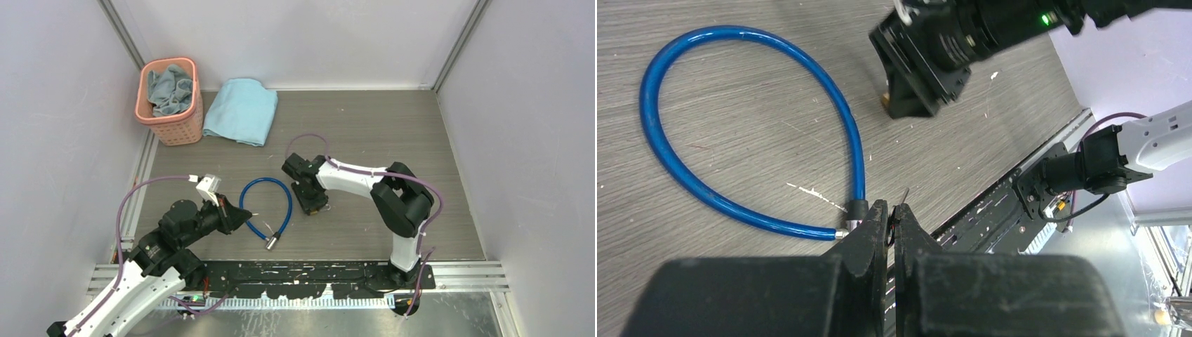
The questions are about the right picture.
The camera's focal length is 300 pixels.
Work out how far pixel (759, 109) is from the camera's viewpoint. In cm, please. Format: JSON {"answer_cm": 28.4}
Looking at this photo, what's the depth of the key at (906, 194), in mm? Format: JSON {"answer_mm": 360}
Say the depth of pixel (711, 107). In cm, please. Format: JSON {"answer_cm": 26.1}
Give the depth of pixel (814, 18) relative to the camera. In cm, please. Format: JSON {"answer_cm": 34.1}
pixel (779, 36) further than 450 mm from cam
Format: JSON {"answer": false}
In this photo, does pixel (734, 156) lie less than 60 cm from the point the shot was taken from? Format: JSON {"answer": true}
